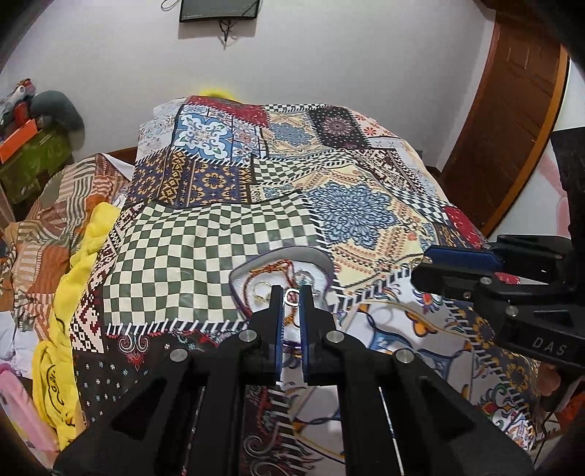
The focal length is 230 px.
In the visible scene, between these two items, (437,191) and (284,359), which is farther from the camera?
(437,191)

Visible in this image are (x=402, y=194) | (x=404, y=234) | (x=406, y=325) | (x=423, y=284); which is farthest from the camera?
(x=402, y=194)

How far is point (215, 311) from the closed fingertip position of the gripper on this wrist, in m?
0.111

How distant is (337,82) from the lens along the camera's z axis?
113.8 cm

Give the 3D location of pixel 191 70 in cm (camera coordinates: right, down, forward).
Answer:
(-54.7, -88.9, 87.3)

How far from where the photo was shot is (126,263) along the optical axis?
19.8 centimetres

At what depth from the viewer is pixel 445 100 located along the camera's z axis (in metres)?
1.313

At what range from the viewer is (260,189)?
367 mm

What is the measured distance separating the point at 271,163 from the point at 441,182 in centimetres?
206.4

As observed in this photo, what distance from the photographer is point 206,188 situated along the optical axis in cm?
35.1

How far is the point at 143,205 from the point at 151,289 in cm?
15.3

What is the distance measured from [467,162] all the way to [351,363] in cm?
218.3

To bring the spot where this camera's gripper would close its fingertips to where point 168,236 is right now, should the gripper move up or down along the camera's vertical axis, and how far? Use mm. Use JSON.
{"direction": "up", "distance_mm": 34}

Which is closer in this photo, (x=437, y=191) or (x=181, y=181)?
(x=181, y=181)

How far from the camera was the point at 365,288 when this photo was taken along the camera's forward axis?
22.5cm

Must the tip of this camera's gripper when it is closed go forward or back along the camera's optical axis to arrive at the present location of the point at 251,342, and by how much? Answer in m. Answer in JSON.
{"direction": "back", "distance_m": 0.057}

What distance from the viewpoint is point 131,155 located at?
602 mm

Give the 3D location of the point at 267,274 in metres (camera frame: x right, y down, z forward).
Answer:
(-0.024, 0.036, 0.206)

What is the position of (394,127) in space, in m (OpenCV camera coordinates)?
(0.790, -0.839, 1.477)

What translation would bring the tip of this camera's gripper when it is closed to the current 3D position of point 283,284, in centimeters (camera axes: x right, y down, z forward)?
(-0.8, 1.0, 7.3)

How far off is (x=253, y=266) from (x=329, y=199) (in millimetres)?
158

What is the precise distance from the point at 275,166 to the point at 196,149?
6.48 inches

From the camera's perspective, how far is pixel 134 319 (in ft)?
0.572

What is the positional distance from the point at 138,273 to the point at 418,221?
1.142 ft

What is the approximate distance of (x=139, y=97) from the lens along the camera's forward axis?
0.861 meters

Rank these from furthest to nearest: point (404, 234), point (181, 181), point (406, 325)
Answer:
point (181, 181)
point (404, 234)
point (406, 325)
